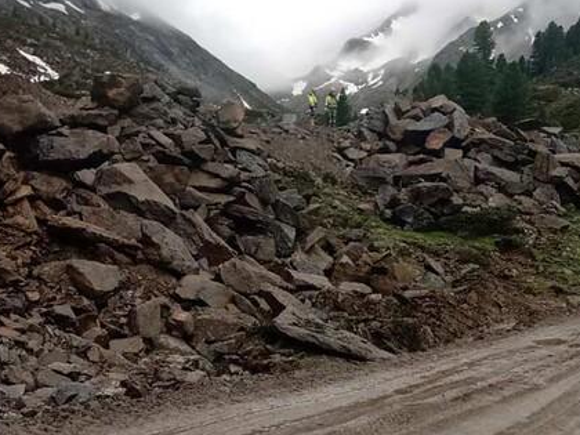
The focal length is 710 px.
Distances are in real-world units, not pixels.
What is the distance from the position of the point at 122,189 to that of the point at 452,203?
51.9ft

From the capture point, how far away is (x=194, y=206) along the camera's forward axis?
2111 cm

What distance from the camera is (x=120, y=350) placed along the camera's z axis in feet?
44.0

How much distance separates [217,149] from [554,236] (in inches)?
555

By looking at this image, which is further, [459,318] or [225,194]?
[225,194]

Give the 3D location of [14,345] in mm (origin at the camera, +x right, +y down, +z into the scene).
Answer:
(-4902, 2281, 12193)

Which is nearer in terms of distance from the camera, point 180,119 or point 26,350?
point 26,350

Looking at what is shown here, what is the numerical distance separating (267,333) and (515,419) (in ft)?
20.1

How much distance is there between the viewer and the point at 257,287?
17.6 metres

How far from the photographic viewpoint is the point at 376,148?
38644 mm

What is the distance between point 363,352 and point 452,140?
24.9 m

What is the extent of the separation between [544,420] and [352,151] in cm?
2832

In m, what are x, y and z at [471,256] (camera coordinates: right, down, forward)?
(6.18, 1.35, 24.61)

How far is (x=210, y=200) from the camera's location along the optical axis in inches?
860

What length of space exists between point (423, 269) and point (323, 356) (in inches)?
344

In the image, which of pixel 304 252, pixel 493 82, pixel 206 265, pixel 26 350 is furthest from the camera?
pixel 493 82

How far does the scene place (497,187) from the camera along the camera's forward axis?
1372 inches

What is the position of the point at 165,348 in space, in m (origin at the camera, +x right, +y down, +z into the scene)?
(-2.52, 2.63, 13.94)

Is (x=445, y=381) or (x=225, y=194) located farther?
(x=225, y=194)

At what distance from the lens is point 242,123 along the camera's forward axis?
3246 centimetres

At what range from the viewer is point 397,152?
38477 mm

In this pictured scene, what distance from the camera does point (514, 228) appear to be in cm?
2821

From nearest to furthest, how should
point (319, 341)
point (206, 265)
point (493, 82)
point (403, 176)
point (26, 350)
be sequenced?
point (26, 350)
point (319, 341)
point (206, 265)
point (403, 176)
point (493, 82)
